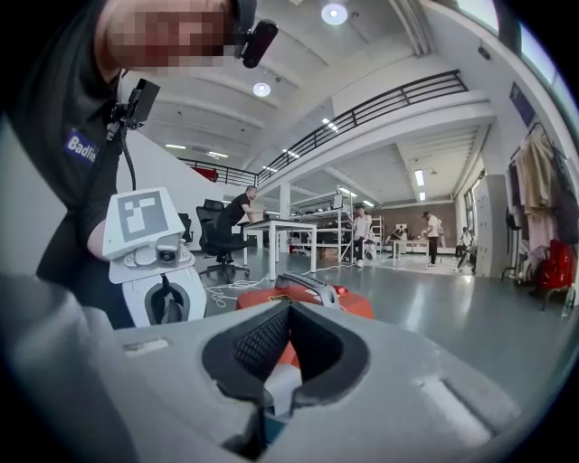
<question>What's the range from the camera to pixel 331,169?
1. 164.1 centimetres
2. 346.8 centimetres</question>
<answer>2</answer>
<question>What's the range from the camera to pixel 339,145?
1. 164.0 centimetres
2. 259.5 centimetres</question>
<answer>2</answer>
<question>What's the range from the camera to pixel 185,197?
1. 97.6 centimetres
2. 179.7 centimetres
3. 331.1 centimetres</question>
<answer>3</answer>
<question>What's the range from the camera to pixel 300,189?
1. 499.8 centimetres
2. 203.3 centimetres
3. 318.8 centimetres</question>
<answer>1</answer>
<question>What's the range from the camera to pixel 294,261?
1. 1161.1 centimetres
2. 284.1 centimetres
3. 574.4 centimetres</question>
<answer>2</answer>
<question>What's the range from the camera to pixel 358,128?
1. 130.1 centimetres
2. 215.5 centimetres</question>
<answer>2</answer>
